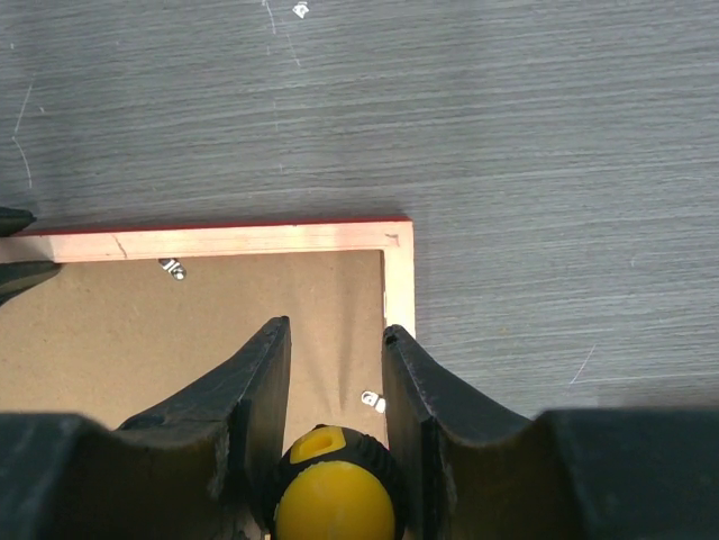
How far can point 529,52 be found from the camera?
26.1 centimetres

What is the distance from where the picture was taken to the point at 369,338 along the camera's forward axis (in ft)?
0.93

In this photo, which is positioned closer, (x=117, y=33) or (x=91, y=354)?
(x=117, y=33)

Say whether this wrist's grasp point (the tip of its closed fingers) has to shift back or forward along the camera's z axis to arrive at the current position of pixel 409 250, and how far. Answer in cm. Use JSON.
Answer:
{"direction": "forward", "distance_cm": 11.4}

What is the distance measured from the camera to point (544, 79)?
10.38 inches

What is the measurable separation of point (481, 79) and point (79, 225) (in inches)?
9.51

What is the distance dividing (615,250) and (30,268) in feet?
1.05

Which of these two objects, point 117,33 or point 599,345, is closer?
point 117,33

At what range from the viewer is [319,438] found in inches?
3.75

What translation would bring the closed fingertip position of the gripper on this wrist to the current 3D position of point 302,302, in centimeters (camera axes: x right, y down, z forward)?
(-2.5, -0.2, 12.9)

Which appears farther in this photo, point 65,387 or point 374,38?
point 65,387

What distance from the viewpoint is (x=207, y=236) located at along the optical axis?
0.26 m

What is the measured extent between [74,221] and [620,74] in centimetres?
31.5

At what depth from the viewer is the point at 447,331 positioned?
292 millimetres

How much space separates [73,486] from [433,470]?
0.05 metres

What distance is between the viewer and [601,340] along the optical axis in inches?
11.58

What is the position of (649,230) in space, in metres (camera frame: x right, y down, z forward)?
(0.166, -0.023, 0.281)

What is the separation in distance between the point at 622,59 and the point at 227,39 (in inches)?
8.31

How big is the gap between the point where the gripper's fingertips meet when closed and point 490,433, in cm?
8.4

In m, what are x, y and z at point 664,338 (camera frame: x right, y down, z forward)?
(0.183, 0.041, 0.294)

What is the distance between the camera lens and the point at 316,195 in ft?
0.90

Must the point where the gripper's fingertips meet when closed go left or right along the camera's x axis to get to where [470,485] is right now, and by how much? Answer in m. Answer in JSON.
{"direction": "right", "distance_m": 0.019}

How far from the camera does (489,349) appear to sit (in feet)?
0.97

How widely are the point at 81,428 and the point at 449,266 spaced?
0.844ft

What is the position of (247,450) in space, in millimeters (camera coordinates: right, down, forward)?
(-20, 32, 85)
